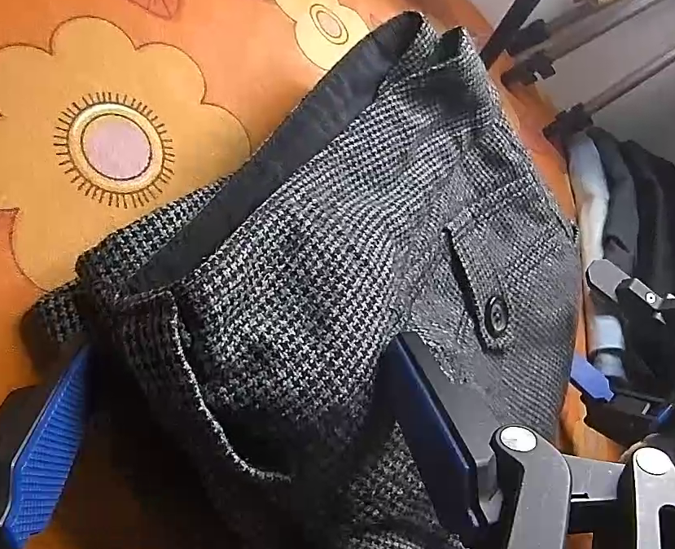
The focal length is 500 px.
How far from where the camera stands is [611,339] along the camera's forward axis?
382 mm

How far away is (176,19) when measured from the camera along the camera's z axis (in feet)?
0.58

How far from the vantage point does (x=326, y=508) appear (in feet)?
0.38

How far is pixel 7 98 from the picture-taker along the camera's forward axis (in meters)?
0.12

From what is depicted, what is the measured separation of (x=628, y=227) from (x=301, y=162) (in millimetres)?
388

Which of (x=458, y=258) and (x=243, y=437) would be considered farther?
(x=458, y=258)

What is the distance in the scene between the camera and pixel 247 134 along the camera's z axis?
0.19 metres

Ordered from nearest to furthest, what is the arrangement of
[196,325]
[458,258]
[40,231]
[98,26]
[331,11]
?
1. [196,325]
2. [40,231]
3. [98,26]
4. [458,258]
5. [331,11]

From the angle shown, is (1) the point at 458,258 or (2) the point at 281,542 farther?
(1) the point at 458,258

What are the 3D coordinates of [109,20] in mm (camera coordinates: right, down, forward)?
(-82, -93, 153)

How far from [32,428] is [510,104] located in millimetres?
438

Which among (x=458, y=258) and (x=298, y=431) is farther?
(x=458, y=258)

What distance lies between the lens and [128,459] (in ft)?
0.41

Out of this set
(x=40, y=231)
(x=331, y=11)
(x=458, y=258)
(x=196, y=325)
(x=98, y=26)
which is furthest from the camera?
(x=331, y=11)

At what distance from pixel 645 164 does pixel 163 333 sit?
1.720 feet

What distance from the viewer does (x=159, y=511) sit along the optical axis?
0.13 meters

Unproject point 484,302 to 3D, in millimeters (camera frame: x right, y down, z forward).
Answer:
(63, 13, 207)

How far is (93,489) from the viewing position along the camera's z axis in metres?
0.12

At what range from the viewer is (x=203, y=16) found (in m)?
0.19

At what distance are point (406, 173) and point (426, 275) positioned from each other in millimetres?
37

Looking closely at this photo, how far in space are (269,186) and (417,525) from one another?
103 millimetres

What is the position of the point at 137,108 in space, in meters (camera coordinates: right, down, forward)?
(-0.068, -0.056, 0.154)

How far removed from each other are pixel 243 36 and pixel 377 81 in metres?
0.07
